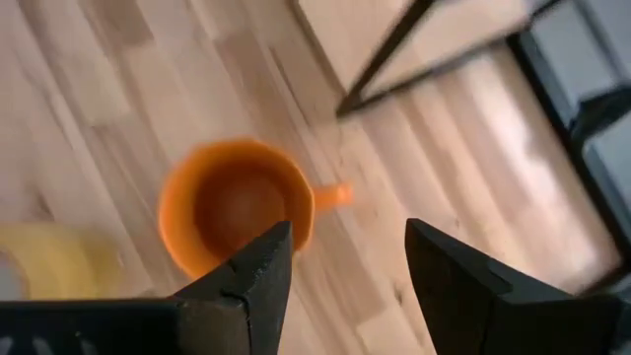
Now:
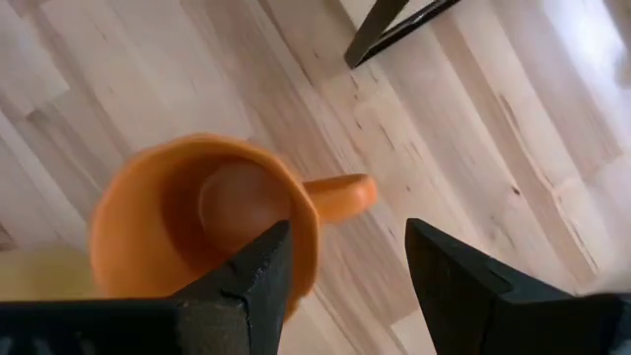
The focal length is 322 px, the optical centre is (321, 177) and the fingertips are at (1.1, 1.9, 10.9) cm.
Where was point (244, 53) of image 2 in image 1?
[263, 101]
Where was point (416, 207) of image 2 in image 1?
[382, 229]
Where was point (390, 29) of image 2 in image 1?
[369, 95]
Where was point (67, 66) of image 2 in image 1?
[132, 95]
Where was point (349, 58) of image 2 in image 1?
[338, 113]
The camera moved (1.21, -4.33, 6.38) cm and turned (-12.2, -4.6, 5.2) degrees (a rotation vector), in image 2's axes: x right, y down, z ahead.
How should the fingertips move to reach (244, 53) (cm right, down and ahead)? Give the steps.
In image 1: (263, 101)
Lens distortion: small
With the camera's turn undone = (263, 101) rotated by (12.2, 4.6, -5.2) degrees = (276, 30)
Shift in x = 276 - 244 = 32 px
Pixels from centre = 276 - 321 = -45 px
Depth = (focal length * move right - pixels from centre * move ahead) / shift = (322 * 1.21 - (-45) * 6.38) / 32 = (389.62 - (-287.1)) / 32 = 676.72 / 32 = 21.1 cm
Right of the camera = (x - centre x) * depth / focal length = (244 - 321) * 21.1 / 322 = -5.0 cm
Down from the camera = (y - centre y) * depth / focal length = (53 - 177) * 21.1 / 322 = -8.1 cm
From the fingertips = (right, down, depth) - fingertips = (-5.0, -8.1, 21.1) - (1.1, 1.9, 10.9) = (-6.1, -10.0, 10.2) cm
Would closing now pinch that exact spot? no
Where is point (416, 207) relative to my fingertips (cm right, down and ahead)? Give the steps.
In image 1: (382, 229)
Lens distortion: small
With the camera's turn undone = (382, 229) rotated by (12.2, 4.6, -5.2) degrees = (410, 153)
Shift in y = 153 - 207 = -54 px
Pixels from centre = 153 - 177 = -24 px
Depth = (focal length * move down - pixels from centre * move ahead) / shift = (322 * (-4.33) - (-24) * 6.38) / (-54) = (-1394.26 - (-153.12)) / (-54) = -1241.14 / (-54) = 23.0 cm
Right of the camera = (x - centre x) * depth / focal length = (416 - 321) * 23.0 / 322 = 6.8 cm
Down from the camera = (y - centre y) * depth / focal length = (207 - 177) * 23.0 / 322 = 2.1 cm
From the fingertips = (right, down, depth) - fingertips = (6.8, 2.1, 23.0) - (1.1, 1.9, 10.9) = (5.7, 0.2, 12.1) cm
Would closing now pinch that exact spot? no
